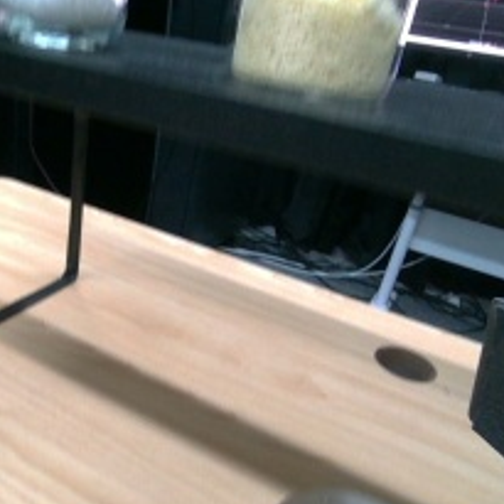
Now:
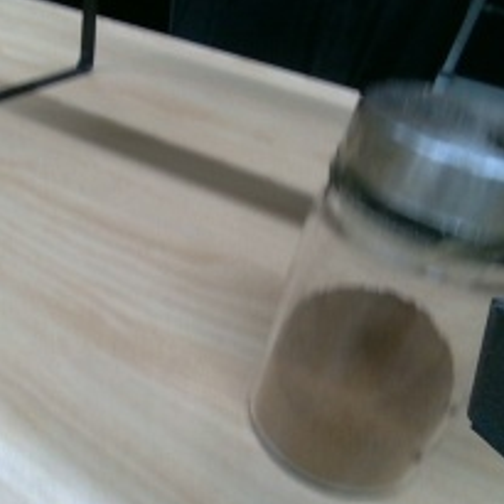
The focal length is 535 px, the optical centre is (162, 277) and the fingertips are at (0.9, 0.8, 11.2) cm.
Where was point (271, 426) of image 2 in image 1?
out of view
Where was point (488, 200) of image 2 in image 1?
out of view
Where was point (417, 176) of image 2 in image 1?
out of view
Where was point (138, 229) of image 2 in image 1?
[109, 492]
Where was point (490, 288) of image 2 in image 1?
out of view
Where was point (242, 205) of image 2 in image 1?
[206, 452]
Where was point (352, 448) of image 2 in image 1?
out of view
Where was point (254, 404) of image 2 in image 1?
out of view
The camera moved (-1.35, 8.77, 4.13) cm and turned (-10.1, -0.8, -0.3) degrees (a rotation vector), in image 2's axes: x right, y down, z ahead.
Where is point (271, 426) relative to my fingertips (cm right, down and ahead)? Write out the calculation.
Match in image 1: out of view, so can't triangulate
Depth by eye ≈ 16.5 cm
Right of the camera = (x - centre x) * depth / focal length = (271 - 162) * 16.5 / 535 = 3.4 cm
Down from the camera = (y - centre y) * depth / focal length = (426 - 277) * 16.5 / 535 = 4.6 cm
From the fingertips = (right, down, depth) - fingertips = (3.4, 4.6, 16.5) - (0.9, 0.8, 11.2) = (2.5, 3.8, 5.3) cm
Between the fingers? no
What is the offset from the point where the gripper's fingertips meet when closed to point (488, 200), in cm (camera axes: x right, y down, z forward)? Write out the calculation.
Match in image 1: out of view, so can't triangulate
Depth by eye ≈ 10.1 cm
Right of the camera = (x - centre x) * depth / focal length = (488 - 162) * 10.1 / 535 = 6.2 cm
Down from the camera = (y - centre y) * depth / focal length = (200 - 277) * 10.1 / 535 = -1.5 cm
From the fingertips = (right, down, depth) - fingertips = (6.2, -1.5, 10.1) - (0.9, 0.8, 11.2) = (5.3, -2.3, -1.1) cm
Between the fingers? no
